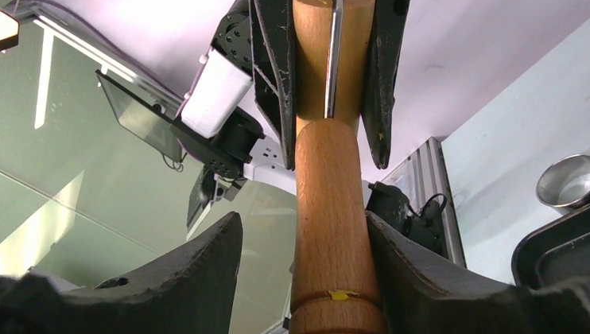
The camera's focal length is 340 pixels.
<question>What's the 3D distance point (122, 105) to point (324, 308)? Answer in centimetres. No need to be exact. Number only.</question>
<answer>84</answer>
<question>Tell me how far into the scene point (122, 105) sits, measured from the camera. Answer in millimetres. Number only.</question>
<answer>804</answer>
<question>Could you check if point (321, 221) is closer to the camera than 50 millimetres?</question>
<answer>no</answer>
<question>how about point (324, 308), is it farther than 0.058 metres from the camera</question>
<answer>yes</answer>
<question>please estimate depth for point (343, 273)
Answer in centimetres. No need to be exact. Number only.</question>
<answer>10</answer>
